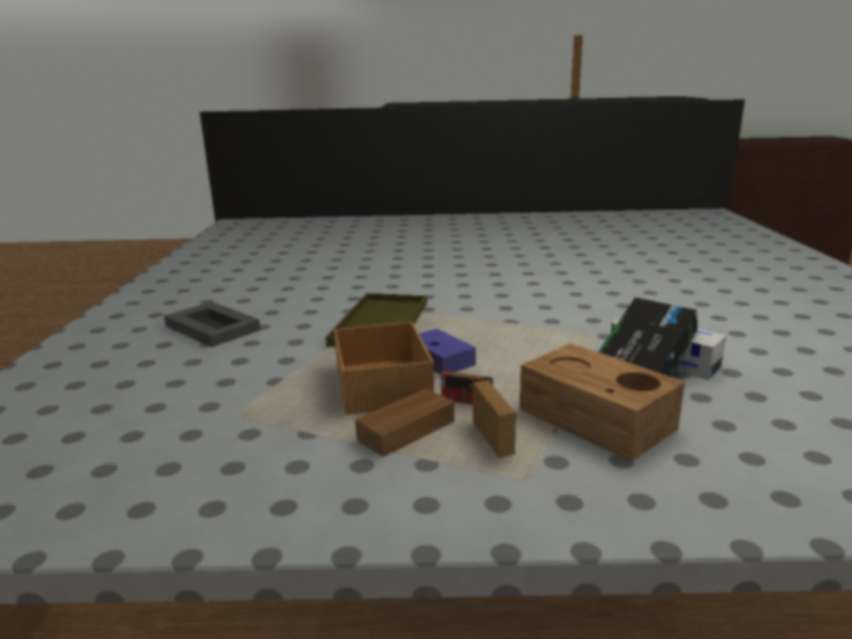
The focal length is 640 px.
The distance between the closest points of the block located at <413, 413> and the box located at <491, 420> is 0.017m.
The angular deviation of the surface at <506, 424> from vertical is 0 degrees.
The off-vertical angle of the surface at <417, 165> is 0 degrees.
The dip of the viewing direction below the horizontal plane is 21 degrees.
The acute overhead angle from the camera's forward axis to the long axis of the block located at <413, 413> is 48 degrees.
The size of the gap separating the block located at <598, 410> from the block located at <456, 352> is 0.100m.
